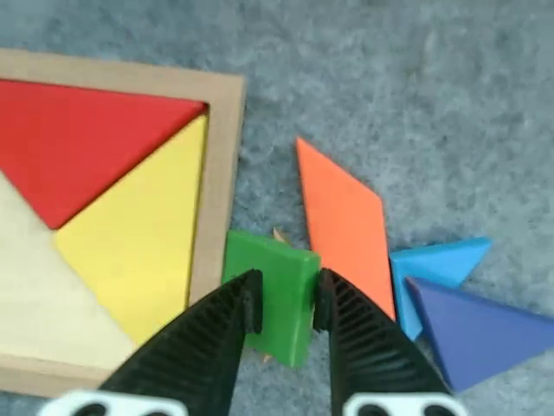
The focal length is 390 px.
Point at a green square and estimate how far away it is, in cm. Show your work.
Location: (269, 270)
Endpoints: (260, 352), (275, 239)
Apparent span = √((275 − 260)² + (352 − 239)²) = 114 px
Real span ≈ 3.7 cm
Depth = focal length × real span / apparent span = 390 × 3.7 / 114 = 12.7 cm
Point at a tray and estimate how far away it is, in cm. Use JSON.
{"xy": [226, 155], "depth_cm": 13.1}
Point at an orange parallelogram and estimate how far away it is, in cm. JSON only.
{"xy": [343, 222], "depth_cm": 13.2}
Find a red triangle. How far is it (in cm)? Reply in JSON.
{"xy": [79, 138], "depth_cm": 13.2}
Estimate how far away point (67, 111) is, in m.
0.131
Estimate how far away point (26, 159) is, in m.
0.133
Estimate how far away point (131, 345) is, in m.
0.145
